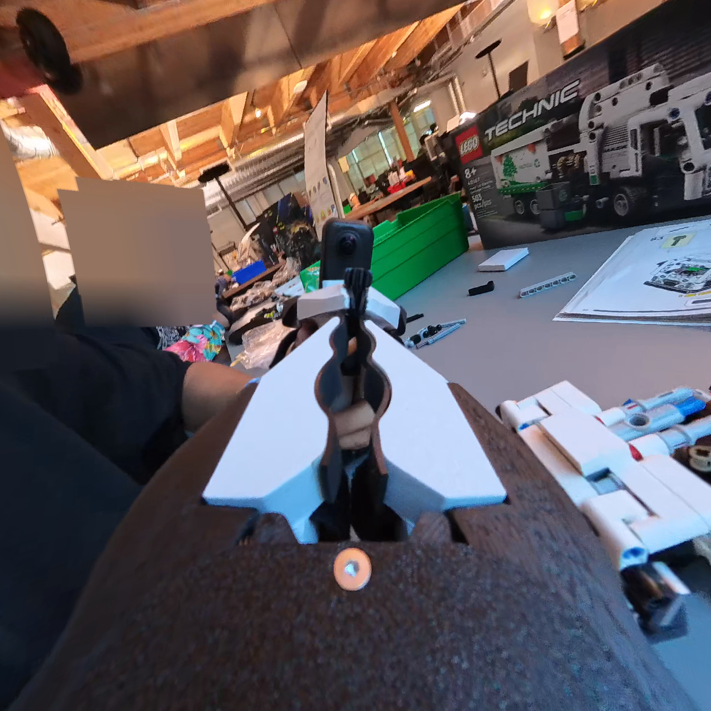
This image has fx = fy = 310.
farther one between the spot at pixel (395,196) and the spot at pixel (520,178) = the spot at pixel (395,196)
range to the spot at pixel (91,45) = 2.745 m
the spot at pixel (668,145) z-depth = 0.306 m
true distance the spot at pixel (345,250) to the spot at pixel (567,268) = 0.270 m
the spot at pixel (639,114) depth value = 0.308 m
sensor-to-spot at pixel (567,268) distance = 0.357 m
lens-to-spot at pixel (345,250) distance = 0.268 m
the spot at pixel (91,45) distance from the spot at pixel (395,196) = 2.982 m
